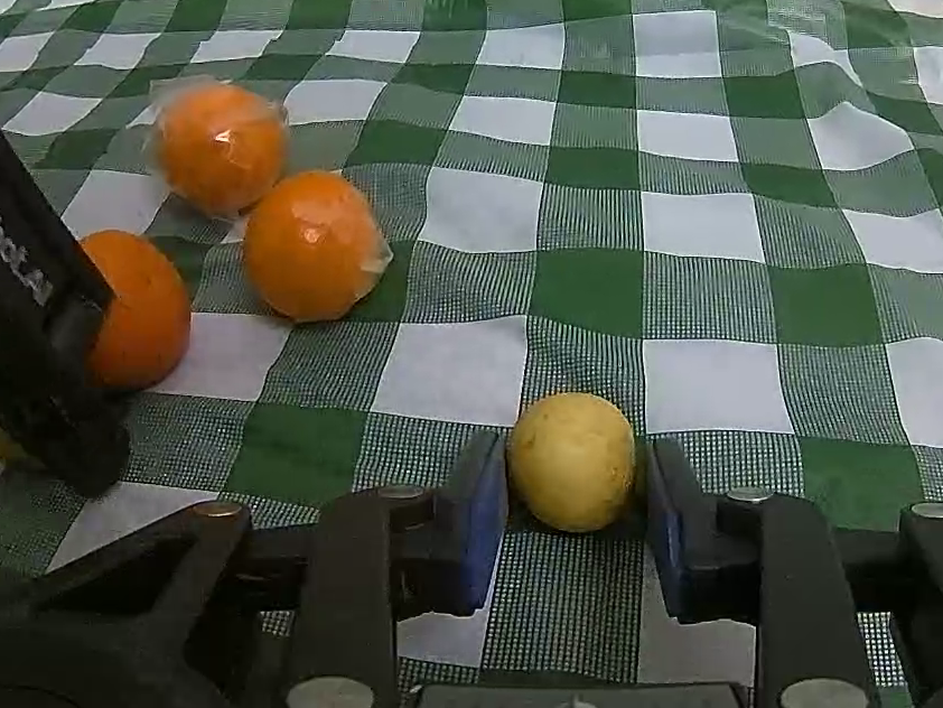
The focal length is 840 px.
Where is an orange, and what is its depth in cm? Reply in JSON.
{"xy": [315, 250], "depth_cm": 18.9}
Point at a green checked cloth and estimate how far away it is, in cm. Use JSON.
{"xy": [868, 2], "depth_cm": 34.6}
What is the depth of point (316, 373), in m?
0.186
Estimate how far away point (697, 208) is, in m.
0.237
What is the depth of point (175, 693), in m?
0.054
